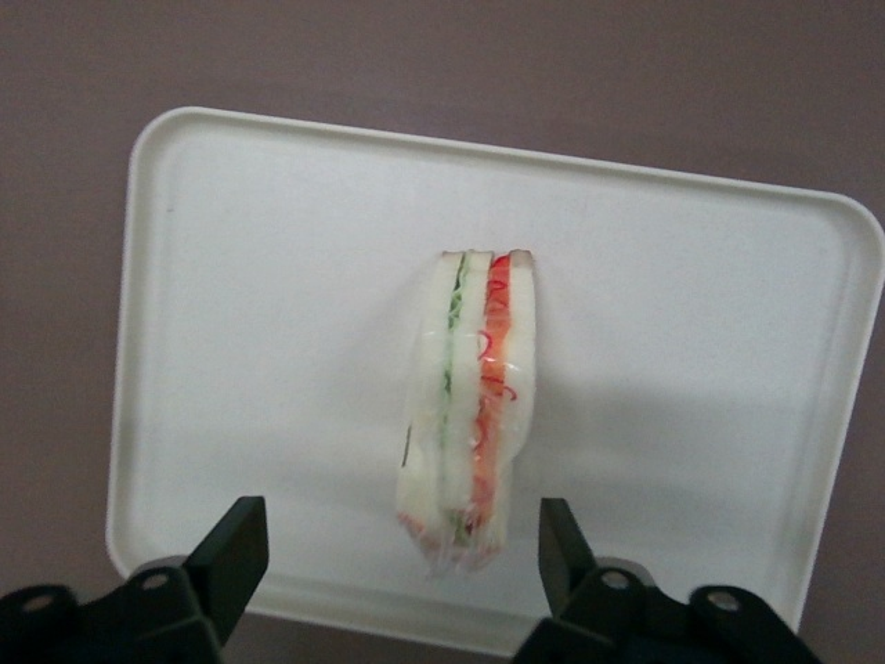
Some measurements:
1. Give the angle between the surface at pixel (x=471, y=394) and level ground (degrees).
Approximately 19 deg
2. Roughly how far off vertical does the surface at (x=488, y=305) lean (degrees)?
Approximately 30 deg
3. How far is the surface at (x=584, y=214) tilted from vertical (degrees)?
Approximately 90 deg
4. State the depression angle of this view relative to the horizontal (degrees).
Approximately 83 deg
